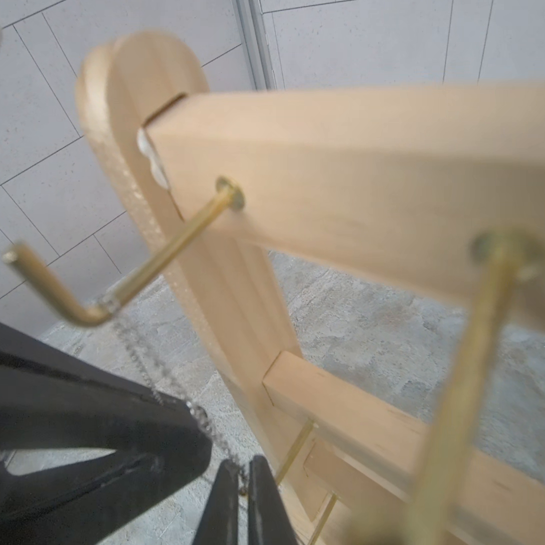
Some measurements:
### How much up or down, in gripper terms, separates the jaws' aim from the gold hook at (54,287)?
Up 2.7 inches.

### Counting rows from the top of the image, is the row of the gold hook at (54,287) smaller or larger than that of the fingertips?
Smaller.

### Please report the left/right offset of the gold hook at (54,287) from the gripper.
Left 1.0 inches.

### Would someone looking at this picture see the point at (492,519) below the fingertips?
Yes.

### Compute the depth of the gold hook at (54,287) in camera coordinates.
Roughly 1.7 inches.

